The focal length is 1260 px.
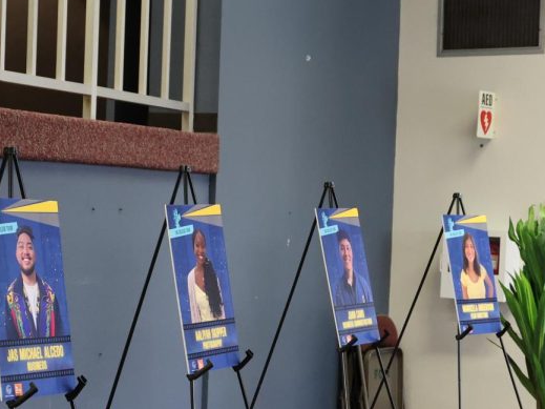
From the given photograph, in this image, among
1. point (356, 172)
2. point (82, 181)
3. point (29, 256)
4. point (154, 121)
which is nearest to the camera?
point (29, 256)

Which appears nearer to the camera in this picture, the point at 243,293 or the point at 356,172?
the point at 243,293

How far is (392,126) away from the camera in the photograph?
6.35 m

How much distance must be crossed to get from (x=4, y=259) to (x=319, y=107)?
9.81ft

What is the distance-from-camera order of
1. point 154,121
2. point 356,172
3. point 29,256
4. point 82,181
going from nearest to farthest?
point 29,256, point 82,181, point 154,121, point 356,172

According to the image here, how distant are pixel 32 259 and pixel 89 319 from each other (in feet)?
4.18

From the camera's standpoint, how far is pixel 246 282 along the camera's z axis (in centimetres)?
512

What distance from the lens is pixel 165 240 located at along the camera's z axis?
15.2 ft

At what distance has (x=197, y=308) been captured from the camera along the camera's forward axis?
135 inches

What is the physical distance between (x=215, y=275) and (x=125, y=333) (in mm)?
929

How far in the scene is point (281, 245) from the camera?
538 cm

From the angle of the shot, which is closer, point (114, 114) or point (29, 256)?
point (29, 256)

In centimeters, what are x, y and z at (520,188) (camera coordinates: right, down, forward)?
(117, -7, 610)

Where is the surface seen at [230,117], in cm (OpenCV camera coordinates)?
(-17, -34, 498)

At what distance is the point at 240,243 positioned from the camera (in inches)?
200

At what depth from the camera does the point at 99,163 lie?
166 inches

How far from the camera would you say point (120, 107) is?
5007 millimetres

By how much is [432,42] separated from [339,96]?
723 millimetres

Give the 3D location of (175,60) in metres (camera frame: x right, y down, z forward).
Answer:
(-0.38, -0.56, 4.95)

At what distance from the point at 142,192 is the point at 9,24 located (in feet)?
5.58

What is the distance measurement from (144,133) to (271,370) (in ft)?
4.68

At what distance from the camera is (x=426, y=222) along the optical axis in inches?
248

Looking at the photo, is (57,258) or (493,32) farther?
(493,32)
